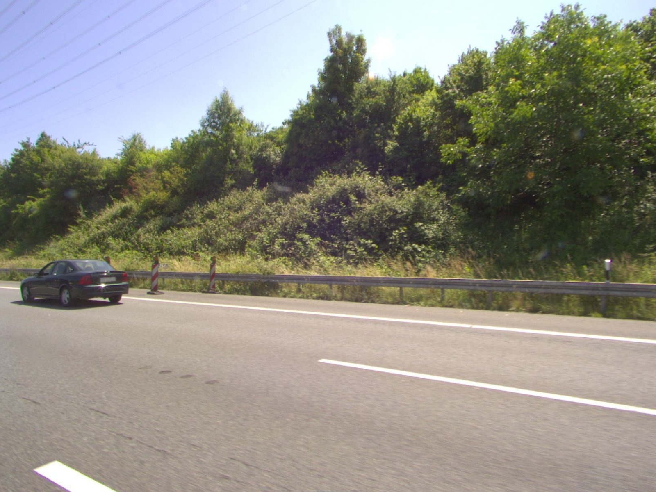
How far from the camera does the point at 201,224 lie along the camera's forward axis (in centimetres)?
2689

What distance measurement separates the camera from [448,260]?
15.1 meters

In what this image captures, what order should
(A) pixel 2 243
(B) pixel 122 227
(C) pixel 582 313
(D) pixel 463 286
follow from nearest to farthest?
1. (C) pixel 582 313
2. (D) pixel 463 286
3. (B) pixel 122 227
4. (A) pixel 2 243

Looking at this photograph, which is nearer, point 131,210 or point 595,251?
point 595,251

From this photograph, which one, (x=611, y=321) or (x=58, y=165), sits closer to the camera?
(x=611, y=321)

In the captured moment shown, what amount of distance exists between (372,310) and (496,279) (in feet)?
17.6

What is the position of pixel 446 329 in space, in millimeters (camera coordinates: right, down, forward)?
(2407, 1635, 8208)

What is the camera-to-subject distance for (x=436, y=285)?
12.3 m

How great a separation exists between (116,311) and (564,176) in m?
16.4

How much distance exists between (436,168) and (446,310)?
36.8 feet

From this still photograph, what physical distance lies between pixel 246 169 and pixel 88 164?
1903 centimetres

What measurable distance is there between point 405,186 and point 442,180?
209 cm

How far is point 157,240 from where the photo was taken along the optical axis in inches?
1022

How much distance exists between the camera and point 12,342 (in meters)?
6.86

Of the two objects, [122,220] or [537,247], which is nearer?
[537,247]

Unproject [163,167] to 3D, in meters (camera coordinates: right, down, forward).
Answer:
(-13.23, -6.11, 32.33)

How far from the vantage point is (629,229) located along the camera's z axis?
13.8 metres

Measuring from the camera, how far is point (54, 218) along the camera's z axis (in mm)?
36941

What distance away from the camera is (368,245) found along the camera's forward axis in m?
17.5

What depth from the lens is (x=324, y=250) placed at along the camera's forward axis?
1850cm

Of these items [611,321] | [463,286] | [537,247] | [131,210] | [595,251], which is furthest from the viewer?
[131,210]

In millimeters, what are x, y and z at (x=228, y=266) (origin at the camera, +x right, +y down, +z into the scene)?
(-4367, 860, 17603)

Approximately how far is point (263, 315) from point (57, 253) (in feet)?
90.3
